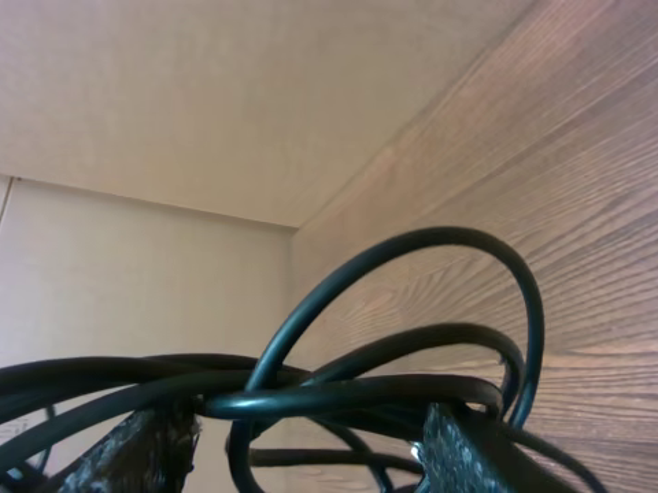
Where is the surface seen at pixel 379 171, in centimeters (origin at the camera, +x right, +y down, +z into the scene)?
(8.7, -13.0, 77.9)

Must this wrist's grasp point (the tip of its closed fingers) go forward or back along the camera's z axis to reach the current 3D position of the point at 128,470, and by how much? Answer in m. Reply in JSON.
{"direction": "back", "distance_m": 0.035}

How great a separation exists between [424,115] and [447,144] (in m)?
0.09

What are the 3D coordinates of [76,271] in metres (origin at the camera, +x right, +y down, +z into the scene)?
(-0.566, 0.057, 0.976)

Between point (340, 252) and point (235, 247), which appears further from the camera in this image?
point (235, 247)

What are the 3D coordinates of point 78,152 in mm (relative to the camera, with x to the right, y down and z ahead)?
(-476, -179, 829)

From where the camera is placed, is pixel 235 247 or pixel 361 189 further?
pixel 235 247

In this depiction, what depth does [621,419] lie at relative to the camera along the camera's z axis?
355 mm

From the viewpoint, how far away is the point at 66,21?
1.744 feet

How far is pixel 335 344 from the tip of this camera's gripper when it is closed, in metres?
0.76

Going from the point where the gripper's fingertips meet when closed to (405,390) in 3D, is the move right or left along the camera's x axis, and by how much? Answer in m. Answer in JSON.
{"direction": "right", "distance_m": 0.018}

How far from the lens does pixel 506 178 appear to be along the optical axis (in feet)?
1.65

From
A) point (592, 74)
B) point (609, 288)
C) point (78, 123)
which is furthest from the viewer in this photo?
point (78, 123)

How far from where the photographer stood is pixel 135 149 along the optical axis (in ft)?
2.65

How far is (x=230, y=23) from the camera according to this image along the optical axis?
20.72 inches

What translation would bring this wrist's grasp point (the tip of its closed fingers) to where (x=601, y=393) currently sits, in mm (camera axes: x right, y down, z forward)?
(228, 88, 278)

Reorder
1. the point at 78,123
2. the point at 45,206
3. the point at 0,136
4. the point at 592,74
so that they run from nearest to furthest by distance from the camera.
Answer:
the point at 592,74 < the point at 78,123 < the point at 0,136 < the point at 45,206

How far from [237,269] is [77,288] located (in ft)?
1.18

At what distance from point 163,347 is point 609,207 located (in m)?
0.89

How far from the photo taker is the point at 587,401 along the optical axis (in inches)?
15.02

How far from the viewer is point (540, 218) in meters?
0.45

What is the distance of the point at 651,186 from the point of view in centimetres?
35.7

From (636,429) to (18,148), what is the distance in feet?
3.33

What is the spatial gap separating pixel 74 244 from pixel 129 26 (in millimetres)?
628

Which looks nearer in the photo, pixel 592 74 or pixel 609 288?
pixel 609 288

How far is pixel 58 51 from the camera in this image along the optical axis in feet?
1.90

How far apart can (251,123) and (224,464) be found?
70.2cm
